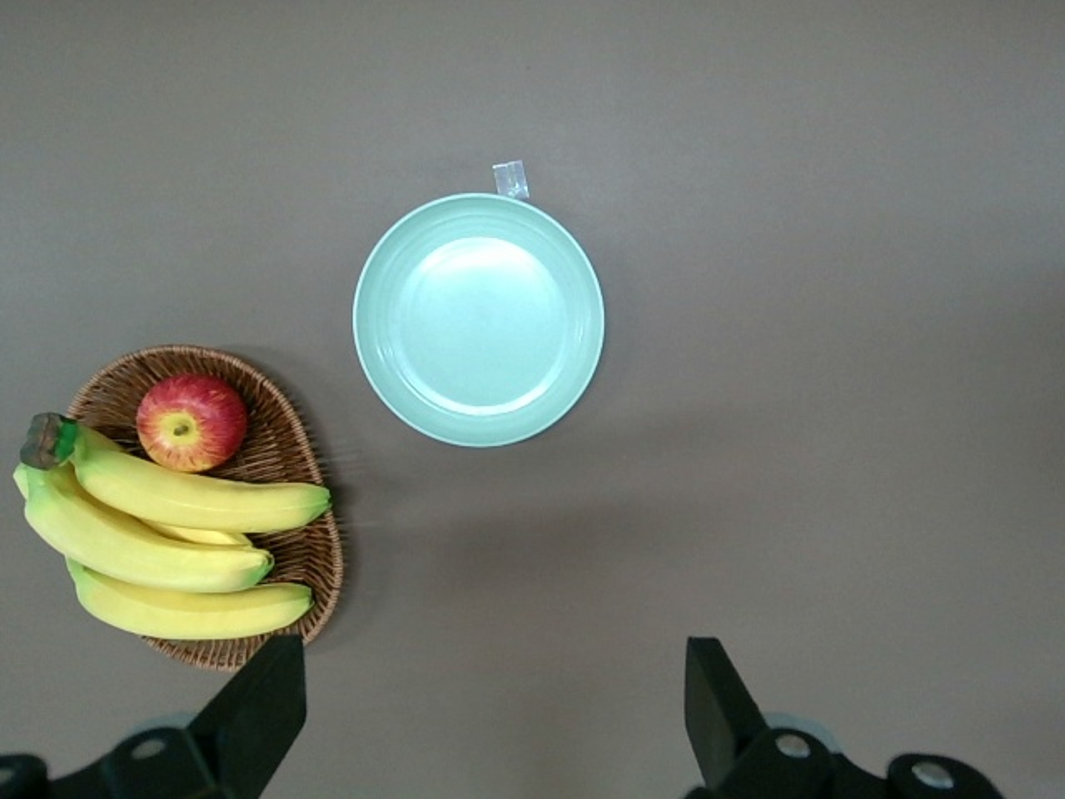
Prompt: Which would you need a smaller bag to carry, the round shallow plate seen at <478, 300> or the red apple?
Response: The red apple

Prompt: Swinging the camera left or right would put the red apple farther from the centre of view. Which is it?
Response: Right

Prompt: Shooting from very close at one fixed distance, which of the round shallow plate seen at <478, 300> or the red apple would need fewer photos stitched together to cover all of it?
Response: The red apple

